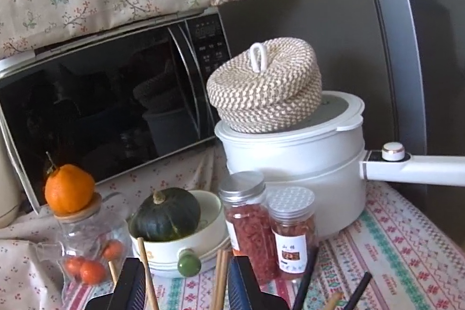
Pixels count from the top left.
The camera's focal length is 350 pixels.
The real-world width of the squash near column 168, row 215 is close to 4 inches.
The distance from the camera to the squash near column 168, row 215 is 20 inches.
